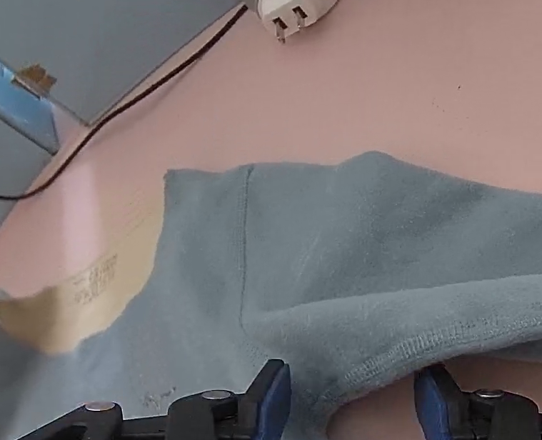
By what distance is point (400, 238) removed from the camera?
18.2 cm

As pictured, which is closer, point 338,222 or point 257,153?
point 338,222

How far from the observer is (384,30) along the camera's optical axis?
0.827 ft

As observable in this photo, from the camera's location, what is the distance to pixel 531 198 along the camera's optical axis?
0.162 meters

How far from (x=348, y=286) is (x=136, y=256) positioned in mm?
143

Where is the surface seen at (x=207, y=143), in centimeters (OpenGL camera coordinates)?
(-3.5, 4.2, -29.1)

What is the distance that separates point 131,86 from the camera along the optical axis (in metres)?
0.378

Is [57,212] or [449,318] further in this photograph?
[57,212]

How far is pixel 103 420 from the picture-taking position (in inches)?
3.40

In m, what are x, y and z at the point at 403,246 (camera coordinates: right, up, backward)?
(0.046, -0.009, -0.180)

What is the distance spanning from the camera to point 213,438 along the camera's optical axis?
0.080 meters

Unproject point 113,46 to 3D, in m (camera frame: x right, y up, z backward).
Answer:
(-0.113, 0.120, -0.348)

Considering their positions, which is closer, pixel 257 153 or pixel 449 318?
pixel 449 318

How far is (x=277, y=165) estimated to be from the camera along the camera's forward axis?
0.782ft

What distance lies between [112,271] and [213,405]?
214 millimetres

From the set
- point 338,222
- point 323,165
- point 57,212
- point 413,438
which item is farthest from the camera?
point 57,212

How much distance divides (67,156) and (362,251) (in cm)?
29.2

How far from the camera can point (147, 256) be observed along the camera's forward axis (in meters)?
0.277

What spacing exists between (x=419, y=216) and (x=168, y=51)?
0.253 m

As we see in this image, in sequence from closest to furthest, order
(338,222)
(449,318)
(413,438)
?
(449,318)
(413,438)
(338,222)

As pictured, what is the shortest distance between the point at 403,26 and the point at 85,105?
0.799 ft

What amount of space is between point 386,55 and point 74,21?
213 mm

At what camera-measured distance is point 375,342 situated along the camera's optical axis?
0.138m
